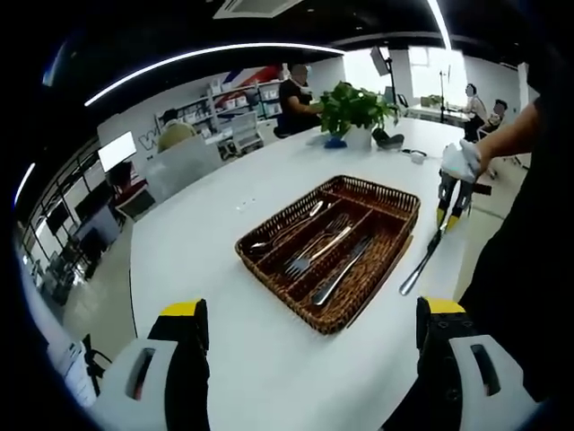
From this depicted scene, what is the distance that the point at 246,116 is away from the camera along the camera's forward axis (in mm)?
2411

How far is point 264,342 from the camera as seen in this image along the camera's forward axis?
24.3 cm

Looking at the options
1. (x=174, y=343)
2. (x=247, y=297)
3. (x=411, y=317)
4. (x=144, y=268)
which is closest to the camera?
(x=174, y=343)

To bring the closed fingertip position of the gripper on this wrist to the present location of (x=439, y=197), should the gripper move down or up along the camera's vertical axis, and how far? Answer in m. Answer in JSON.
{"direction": "up", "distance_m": 0.103}

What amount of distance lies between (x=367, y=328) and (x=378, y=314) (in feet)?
0.10

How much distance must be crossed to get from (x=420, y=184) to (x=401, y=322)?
0.45 m

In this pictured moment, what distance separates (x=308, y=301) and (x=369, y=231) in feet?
0.64

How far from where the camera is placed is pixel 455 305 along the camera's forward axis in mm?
77

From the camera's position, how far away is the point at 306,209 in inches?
19.00

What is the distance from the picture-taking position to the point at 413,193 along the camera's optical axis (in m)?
0.48

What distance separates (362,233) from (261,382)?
326 millimetres

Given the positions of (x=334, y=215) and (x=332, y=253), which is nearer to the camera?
(x=332, y=253)

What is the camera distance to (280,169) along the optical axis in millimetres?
793

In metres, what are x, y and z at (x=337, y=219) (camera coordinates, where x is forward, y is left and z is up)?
(0.437, -0.078, 0.004)

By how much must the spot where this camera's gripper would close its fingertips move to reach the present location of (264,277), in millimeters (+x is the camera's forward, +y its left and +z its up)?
(169, 62, -41)

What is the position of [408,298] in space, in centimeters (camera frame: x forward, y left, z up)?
(25.7, -17.0, -12.6)

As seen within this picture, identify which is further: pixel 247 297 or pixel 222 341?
pixel 247 297

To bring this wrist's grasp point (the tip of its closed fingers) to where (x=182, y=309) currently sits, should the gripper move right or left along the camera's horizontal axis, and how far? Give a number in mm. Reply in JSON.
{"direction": "left", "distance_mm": 66}

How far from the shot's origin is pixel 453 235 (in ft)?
1.08

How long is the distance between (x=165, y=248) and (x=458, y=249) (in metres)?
0.79

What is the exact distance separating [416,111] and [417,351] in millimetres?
3672

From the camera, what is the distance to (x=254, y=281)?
345 mm

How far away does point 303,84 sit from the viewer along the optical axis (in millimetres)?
1484

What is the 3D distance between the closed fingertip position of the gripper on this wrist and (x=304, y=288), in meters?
0.18

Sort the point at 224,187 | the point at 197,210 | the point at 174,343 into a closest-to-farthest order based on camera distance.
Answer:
1. the point at 174,343
2. the point at 197,210
3. the point at 224,187

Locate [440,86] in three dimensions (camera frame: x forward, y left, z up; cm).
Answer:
(285.3, -339.8, 334.4)

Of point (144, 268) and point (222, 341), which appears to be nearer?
point (222, 341)
